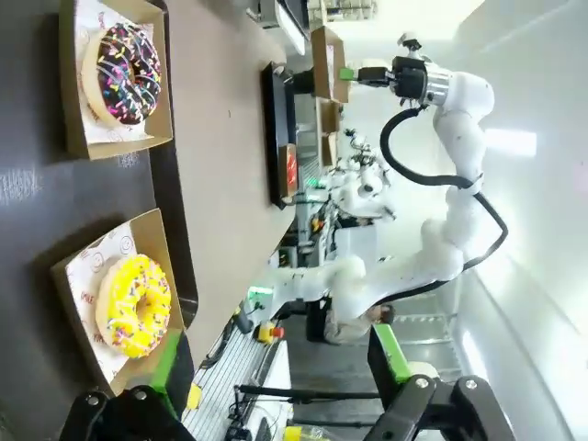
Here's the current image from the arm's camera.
lens-to-surface at (555, 256) distance:
1.87 m.
the surface at (550, 150) compared to the yellow donut seen at (133, 304), nearer:
The yellow donut seen at (133, 304).
the surface at (270, 302) / the yellow donut seen at (133, 304) distance:
0.86 m.
depth of the surface at (517, 215):
2.49 m.
real distance the surface at (550, 150) to the surface at (82, 162):
2.74 m.
viewer distance to the surface at (457, 260):
0.81 m.
